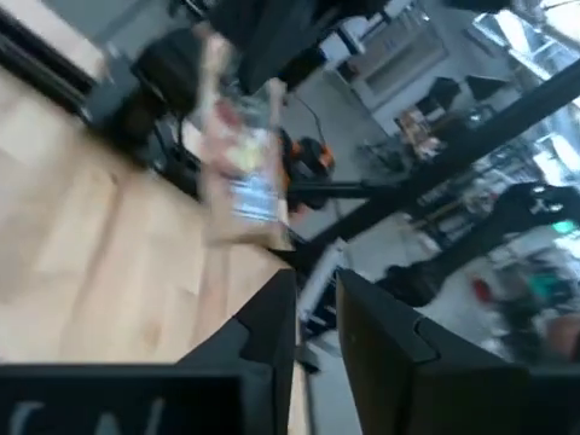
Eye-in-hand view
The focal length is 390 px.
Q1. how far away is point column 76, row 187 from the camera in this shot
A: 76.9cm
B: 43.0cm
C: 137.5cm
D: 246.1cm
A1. B: 43.0cm

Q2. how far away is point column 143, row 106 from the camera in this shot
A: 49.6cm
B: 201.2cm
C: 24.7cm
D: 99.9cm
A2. A: 49.6cm

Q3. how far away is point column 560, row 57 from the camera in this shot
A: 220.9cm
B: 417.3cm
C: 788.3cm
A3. B: 417.3cm

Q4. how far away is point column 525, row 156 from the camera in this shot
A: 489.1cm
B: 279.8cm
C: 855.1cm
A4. A: 489.1cm

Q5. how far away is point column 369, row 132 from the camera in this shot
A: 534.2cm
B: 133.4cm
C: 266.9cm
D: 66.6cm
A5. A: 534.2cm

